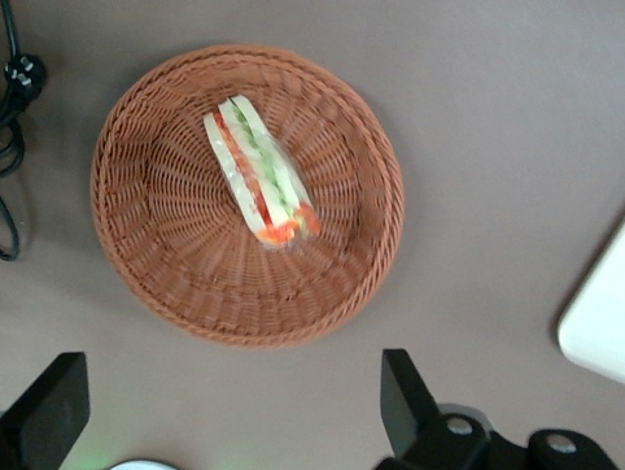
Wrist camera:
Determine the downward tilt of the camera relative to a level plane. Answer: approximately 68°
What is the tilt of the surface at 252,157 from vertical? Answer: approximately 36°
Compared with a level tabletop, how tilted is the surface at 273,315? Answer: approximately 51°
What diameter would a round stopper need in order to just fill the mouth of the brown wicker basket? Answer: approximately 275 mm
